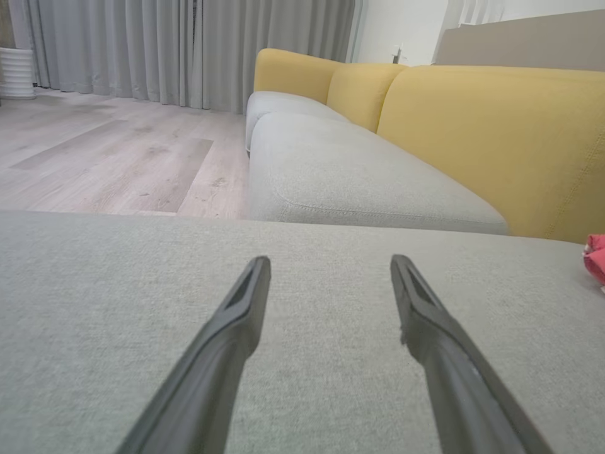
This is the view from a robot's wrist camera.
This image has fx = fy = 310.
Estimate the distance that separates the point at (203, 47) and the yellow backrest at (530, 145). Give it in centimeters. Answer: 333.6
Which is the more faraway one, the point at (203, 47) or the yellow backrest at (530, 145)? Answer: point at (203, 47)
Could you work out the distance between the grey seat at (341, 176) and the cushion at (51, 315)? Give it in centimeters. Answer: 52.9
